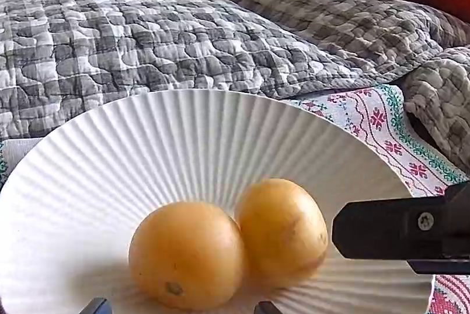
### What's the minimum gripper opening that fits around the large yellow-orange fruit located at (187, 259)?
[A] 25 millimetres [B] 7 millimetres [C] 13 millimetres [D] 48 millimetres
D

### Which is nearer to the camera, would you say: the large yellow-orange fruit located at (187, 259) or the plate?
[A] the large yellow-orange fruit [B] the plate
A

